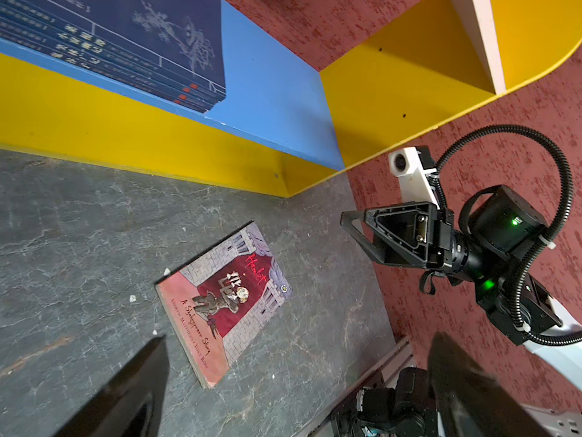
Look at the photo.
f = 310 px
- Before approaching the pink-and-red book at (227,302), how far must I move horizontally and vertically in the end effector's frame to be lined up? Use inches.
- 3.7 in left; 9.9 in down.
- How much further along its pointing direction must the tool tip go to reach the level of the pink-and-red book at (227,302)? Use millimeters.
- 250 mm.
